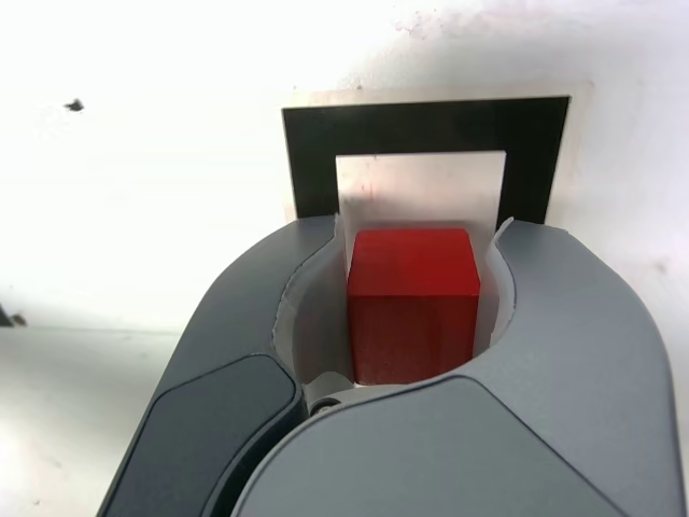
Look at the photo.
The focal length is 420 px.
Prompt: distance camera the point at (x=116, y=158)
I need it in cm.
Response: 16.8 cm.

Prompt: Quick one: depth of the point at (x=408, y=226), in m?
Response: Around 0.169 m.

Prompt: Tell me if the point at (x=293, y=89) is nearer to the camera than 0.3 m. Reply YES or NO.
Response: YES

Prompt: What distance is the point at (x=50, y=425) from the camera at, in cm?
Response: Roughly 28.2 cm from the viewpoint.

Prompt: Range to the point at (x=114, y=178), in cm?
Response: The point at (x=114, y=178) sits about 17.3 cm away.

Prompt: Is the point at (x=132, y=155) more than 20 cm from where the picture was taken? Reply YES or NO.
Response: NO

